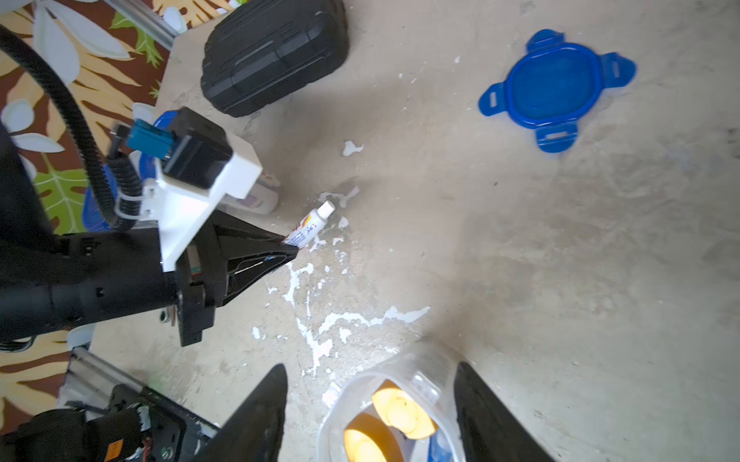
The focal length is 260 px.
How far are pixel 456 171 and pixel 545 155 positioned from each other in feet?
0.279

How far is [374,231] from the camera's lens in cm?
31.8

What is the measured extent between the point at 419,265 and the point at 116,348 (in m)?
0.606

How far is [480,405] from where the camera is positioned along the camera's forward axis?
0.074 meters

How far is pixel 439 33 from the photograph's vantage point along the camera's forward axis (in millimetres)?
334

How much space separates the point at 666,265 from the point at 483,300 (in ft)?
0.458

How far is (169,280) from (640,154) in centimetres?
39.2

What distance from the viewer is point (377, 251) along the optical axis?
0.312 m

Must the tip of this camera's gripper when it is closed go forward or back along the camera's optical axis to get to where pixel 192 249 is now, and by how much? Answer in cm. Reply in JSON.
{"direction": "forward", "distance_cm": 8.9}

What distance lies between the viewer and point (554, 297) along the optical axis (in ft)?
0.766

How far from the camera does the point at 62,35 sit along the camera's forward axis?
527mm

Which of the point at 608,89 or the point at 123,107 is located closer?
the point at 608,89

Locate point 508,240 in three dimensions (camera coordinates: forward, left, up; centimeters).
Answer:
(25.7, -13.9, -0.9)

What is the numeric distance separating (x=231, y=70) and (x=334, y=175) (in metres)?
0.224

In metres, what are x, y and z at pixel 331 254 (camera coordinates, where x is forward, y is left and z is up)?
(0.339, 0.048, -0.030)

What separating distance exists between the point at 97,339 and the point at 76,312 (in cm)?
56.1

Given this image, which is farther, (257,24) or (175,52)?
(175,52)

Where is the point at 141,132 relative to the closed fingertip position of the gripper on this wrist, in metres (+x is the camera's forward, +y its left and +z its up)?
(0.038, 0.117, 0.097)

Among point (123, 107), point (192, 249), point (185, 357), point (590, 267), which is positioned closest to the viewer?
point (192, 249)

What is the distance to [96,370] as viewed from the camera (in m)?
0.508

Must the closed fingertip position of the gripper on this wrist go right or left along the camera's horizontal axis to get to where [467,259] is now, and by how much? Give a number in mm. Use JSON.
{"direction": "right", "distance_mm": 102}

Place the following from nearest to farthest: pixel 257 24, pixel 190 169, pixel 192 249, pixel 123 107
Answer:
pixel 190 169 < pixel 192 249 < pixel 257 24 < pixel 123 107

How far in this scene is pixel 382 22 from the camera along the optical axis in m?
0.378

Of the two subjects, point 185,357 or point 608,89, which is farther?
point 185,357

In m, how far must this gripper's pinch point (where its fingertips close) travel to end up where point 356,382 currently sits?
0.071

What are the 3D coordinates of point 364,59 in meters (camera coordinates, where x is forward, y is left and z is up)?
(0.378, 0.006, 0.232)

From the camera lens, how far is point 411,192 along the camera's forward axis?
1.012ft
